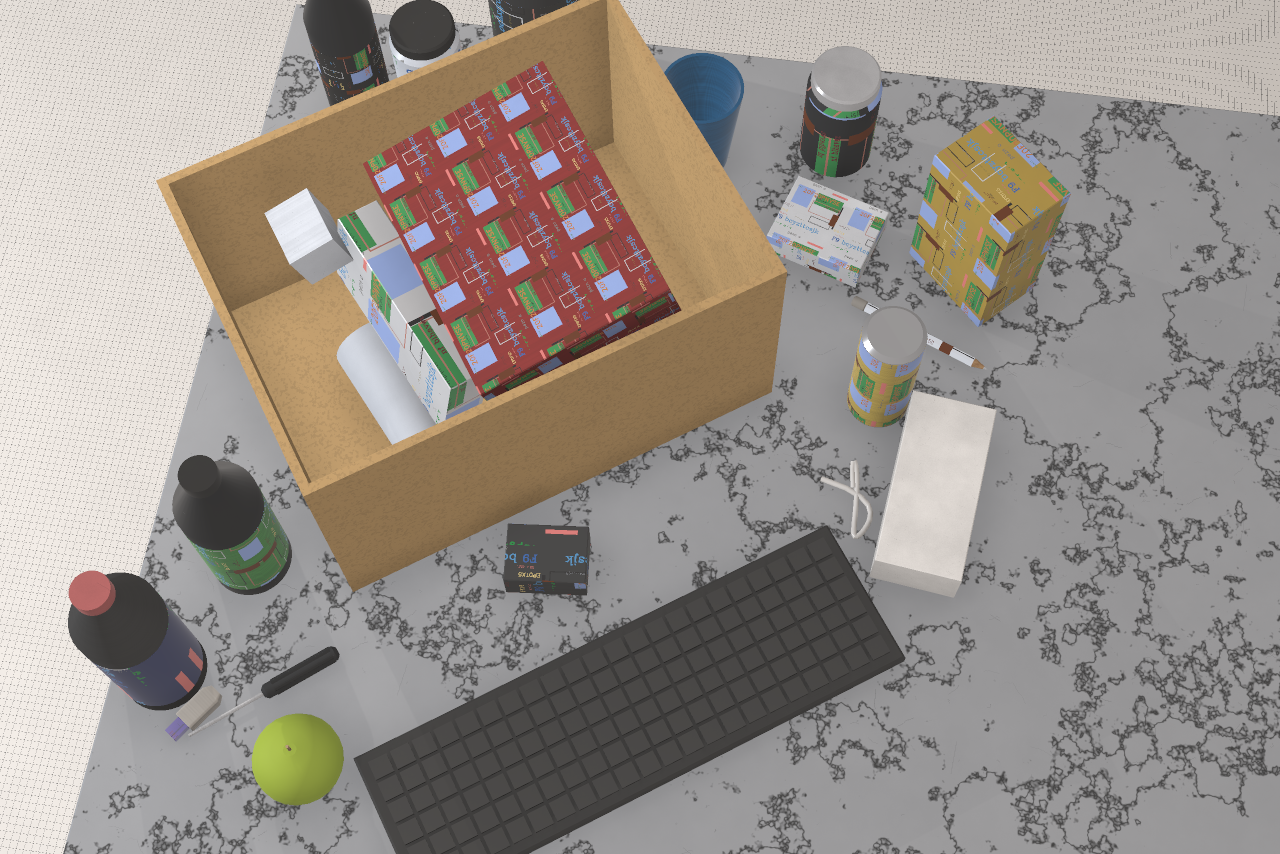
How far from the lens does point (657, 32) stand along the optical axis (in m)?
2.430

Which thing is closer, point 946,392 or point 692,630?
point 692,630

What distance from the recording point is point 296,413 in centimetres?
153.7

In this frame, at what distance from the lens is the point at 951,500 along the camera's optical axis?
4.761 feet

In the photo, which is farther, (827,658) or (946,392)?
(946,392)

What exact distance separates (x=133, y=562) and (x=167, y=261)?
16.35 inches

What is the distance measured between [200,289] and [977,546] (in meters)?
1.202

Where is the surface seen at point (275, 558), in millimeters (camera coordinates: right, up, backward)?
(-299, -108, -1442)

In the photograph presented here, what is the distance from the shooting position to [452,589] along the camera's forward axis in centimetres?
147.3

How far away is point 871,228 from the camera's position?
157.4 cm

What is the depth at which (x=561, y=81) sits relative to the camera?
1.517 m

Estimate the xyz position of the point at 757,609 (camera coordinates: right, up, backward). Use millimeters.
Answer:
(97, -150, -1444)

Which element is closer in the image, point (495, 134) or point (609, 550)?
point (495, 134)

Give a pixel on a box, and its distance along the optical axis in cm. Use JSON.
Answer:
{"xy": [404, 313], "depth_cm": 139.0}

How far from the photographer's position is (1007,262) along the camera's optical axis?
1.466m

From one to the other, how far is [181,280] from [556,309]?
1104 millimetres

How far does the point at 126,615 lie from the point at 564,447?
36.5cm

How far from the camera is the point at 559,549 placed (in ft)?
4.759
